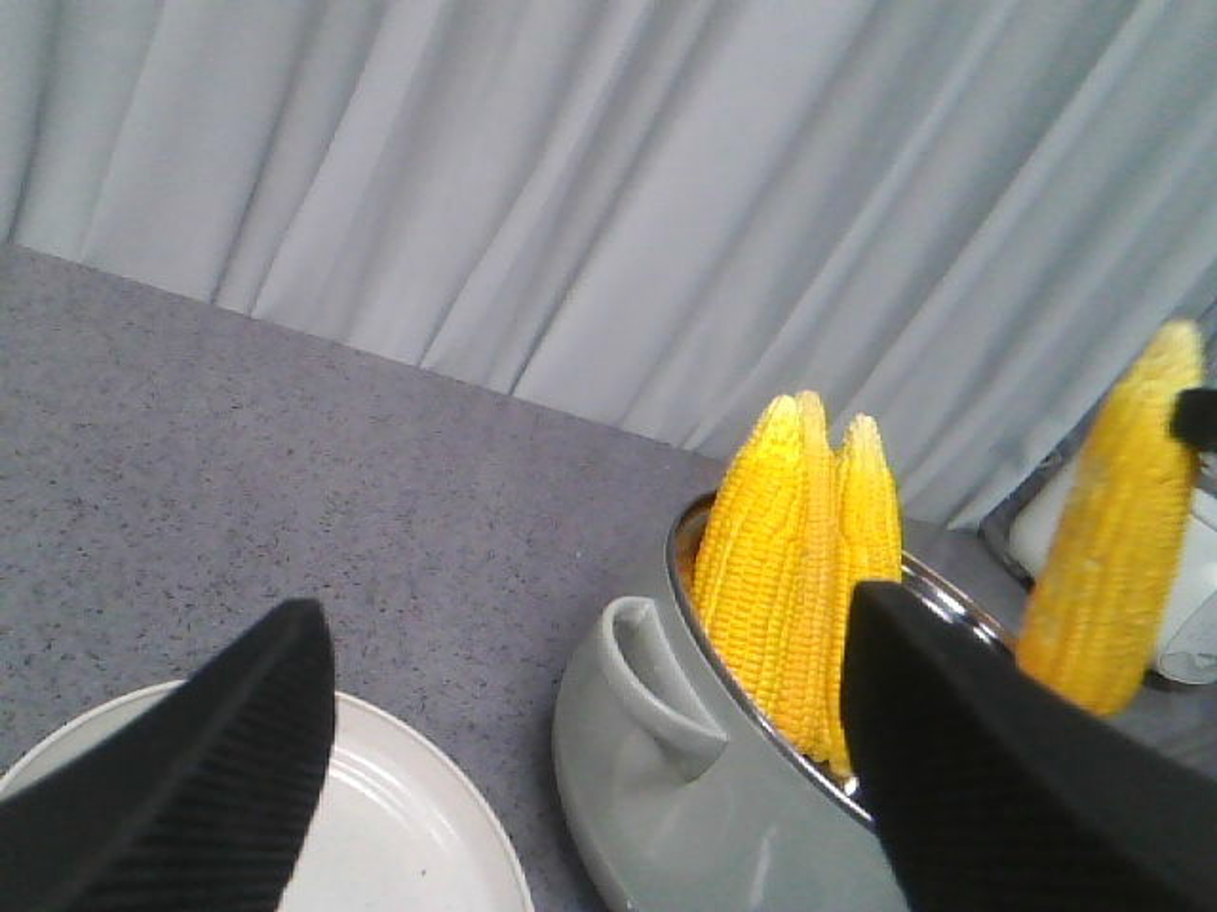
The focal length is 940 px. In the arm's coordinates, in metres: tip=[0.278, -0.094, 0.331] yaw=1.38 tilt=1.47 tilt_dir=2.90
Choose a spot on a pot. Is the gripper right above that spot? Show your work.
Pot: pixel (698, 812)
Where the gripper would land: below the picture
Offset right in the picture ≈ 0.137 m
Offset up in the picture ≈ 0.151 m
Picture right, in the arm's axes = (cos(yaw), sin(yaw)) = (cos(1.38), sin(1.38)) = (0.190, 0.982)
Picture up, in the arm's axes = (-sin(yaw), cos(yaw)) = (-0.982, 0.190)
Move = offset right · picture right + offset up · picture up = 0.137 · (0.190, 0.982) + 0.151 · (-0.982, 0.190) = (-0.122, 0.163) m
New position = tip + move = (0.278, -0.094) + (-0.122, 0.163) = (0.156, 0.069) m
Distance to move = √((-0.122)² + 0.163²) = 0.204 m
Lined up (within 0.02 m)? 0.204 ≥ 0.02, so no
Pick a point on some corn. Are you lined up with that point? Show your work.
Corn: pixel (750, 555)
Where the gripper would land: below the picture
Offset right in the picture ≈ 0.144 m
Offset up in the picture ≈ 0.245 m
Picture right, in the arm's axes = (cos(yaw), sin(yaw)) = (cos(1.38), sin(1.38)) = (0.190, 0.982)
Picture up, in the arm's axes = (-sin(yaw), cos(yaw)) = (-0.982, 0.190)
Move = offset right · picture right + offset up · picture up = 0.144 · (0.190, 0.982) + 0.245 · (-0.982, 0.190) = (-0.213, 0.188) m
New position = tip + move = (0.278, -0.094) + (-0.213, 0.188) = (0.065, 0.094) m
Distance to move = √((-0.213)² + 0.188²) = 0.284 m
Lined up (within 0.02 m)? 0.284 ≥ 0.02, so no
